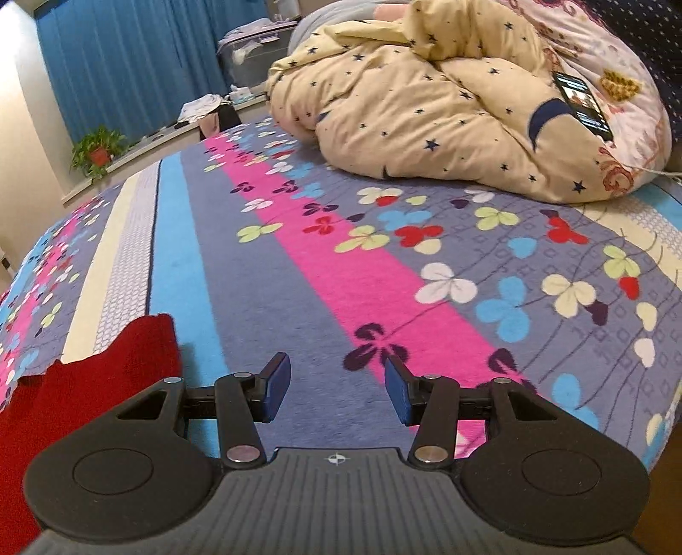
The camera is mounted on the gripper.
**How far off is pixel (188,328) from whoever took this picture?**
36.8 cm

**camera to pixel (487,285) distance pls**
32.9 cm

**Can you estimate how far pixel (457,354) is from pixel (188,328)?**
31.1 cm

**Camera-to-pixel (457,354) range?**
27.4 cm

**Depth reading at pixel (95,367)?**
32.1 cm

